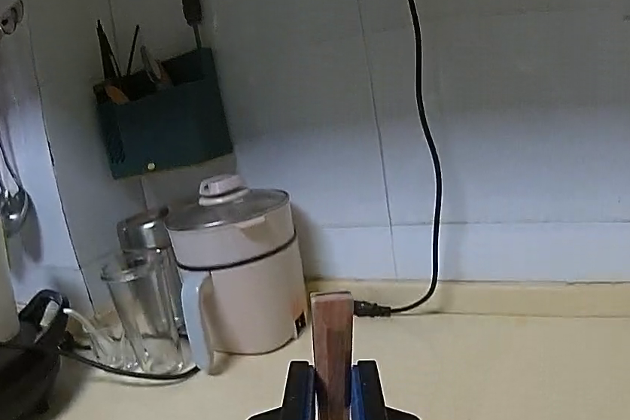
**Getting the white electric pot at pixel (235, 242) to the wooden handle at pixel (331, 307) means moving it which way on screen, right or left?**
Right.

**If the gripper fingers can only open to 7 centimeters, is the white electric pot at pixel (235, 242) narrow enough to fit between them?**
No.

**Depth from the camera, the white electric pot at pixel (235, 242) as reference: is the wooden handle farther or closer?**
Closer.

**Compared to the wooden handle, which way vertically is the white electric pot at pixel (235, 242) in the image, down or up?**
Up.

